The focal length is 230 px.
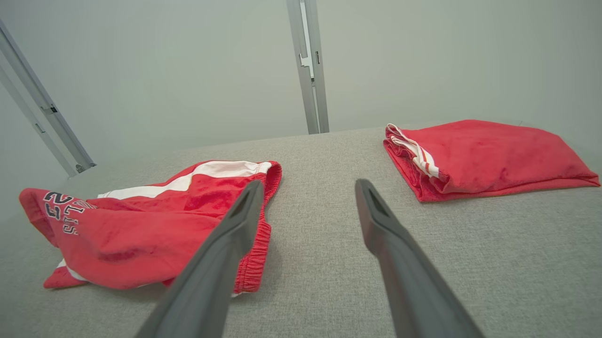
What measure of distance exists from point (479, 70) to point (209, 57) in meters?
0.816

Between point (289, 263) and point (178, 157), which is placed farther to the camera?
point (178, 157)

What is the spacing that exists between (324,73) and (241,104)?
296mm

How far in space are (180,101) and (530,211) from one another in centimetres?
92.0

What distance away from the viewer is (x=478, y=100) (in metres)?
0.709

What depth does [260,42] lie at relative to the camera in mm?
689

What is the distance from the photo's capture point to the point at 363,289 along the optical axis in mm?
199

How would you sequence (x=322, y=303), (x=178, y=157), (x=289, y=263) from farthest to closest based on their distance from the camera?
(x=178, y=157) > (x=289, y=263) > (x=322, y=303)

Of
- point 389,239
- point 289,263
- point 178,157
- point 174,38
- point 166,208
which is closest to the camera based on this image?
point 389,239

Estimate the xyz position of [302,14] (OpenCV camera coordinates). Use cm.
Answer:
(0.6, -43.3, 64.5)

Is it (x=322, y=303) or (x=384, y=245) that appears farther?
(x=322, y=303)

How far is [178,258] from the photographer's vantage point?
192mm

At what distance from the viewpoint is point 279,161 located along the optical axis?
0.406 metres

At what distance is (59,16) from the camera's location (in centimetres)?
69.3

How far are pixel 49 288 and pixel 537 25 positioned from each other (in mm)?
1133

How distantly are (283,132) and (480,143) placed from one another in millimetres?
616

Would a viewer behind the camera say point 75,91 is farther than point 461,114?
Yes

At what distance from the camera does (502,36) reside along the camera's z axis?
617 mm

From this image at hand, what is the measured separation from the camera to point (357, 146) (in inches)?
16.07

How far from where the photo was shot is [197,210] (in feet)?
0.962

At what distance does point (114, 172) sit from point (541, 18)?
3.738 ft

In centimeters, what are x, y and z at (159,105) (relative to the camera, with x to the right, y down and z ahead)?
(-50.4, -22.6, 82.4)

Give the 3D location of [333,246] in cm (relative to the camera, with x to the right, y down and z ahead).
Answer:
(3.3, 8.0, 23.8)
